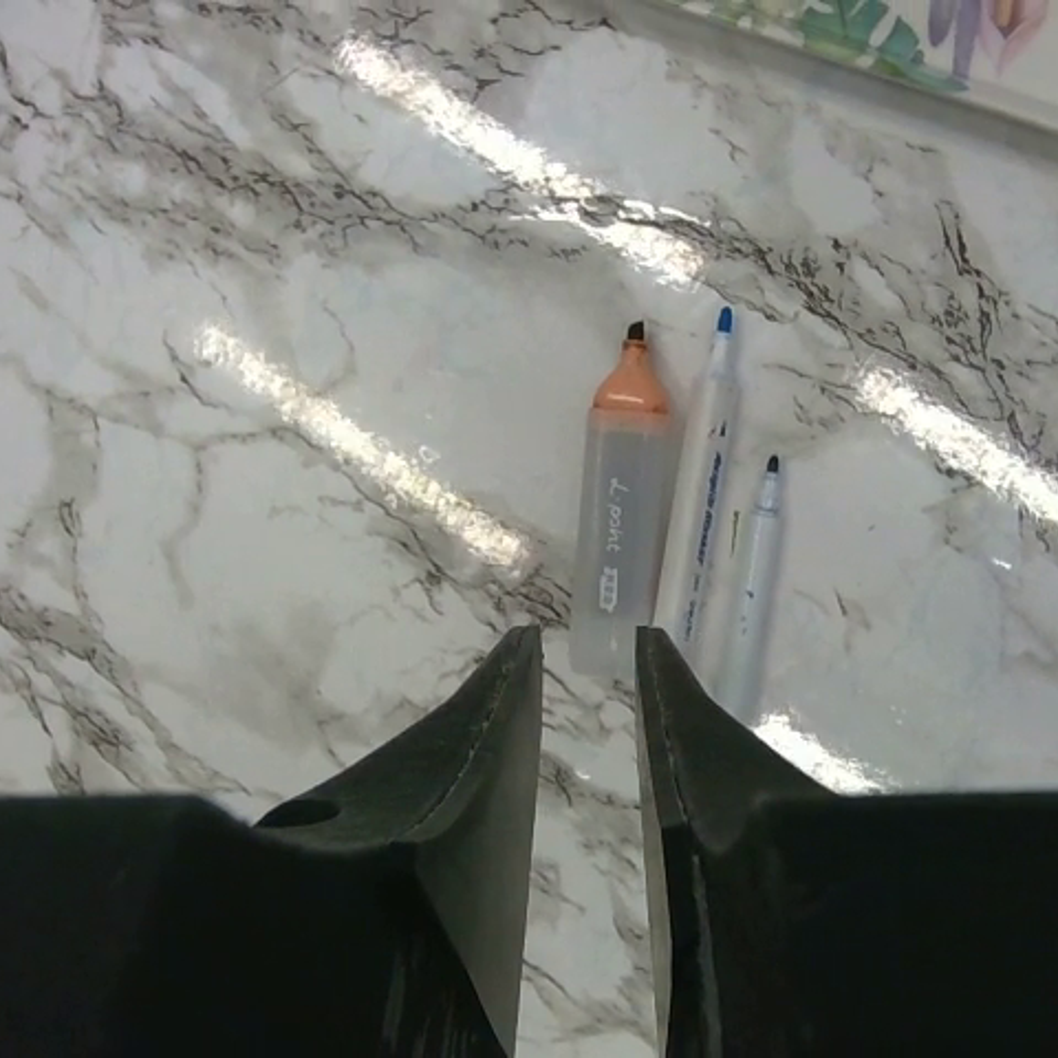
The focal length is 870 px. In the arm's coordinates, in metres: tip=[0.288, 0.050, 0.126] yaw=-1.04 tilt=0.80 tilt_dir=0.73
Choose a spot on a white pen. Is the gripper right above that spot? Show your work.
White pen: pixel (693, 527)
Going straight down, the gripper lands at: (671, 570)
Gap right in the image ≈ 0.007 m
Gap up in the image ≈ 0.011 m
Image right, in the arm's axes = (cos(yaw), sin(yaw)) = (cos(-1.04), sin(-1.04)) = (0.506, -0.862)
Image up, in the arm's axes = (-sin(yaw), cos(yaw)) = (0.862, 0.506)
Move = gap right · image right + gap up · image up = 0.007 · (0.506, -0.862) + 0.011 · (0.862, 0.506) = (0.013, 0.000) m
Goal = tip + move = (0.288, 0.050) + (0.013, 0.000) = (0.301, 0.050) m
Length of the move = √(0.013² + 0.000²) = 0.013 m
Lined up (within 0.02 m)? 0.013 < 0.02, so yes
